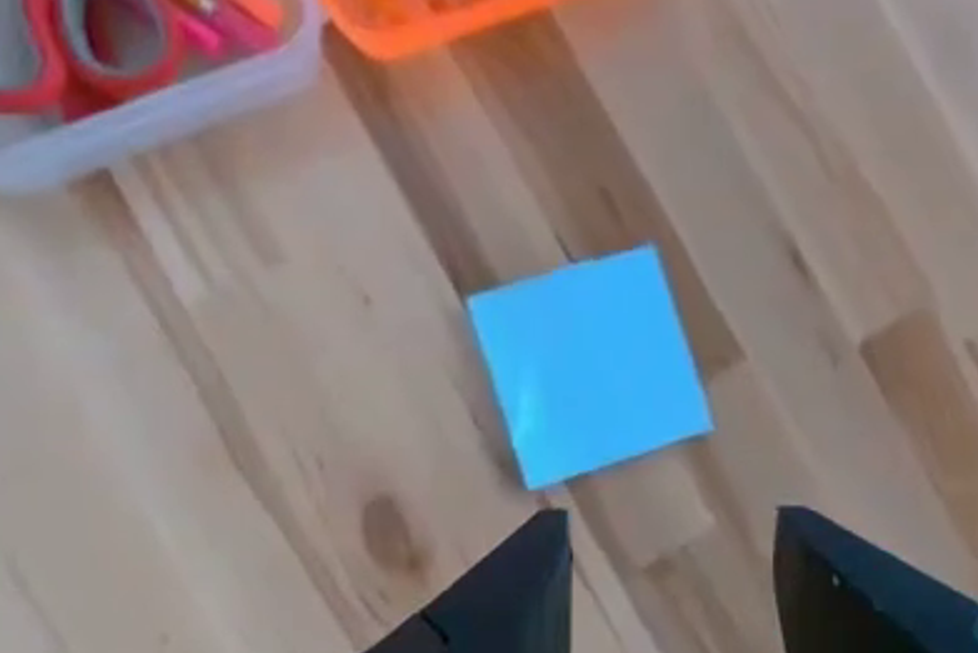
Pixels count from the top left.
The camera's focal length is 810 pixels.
remaining stroke from fingertips to the light blue square notepad at (579, 326) (centimeters)	20.3
gripper translation to the red-handled scissors at (83, 83) (centimeters)	18.7 left, then 6.1 up, then 19.5 forward
the light blue square notepad at (579, 326) side relative to gripper (left/right)	left
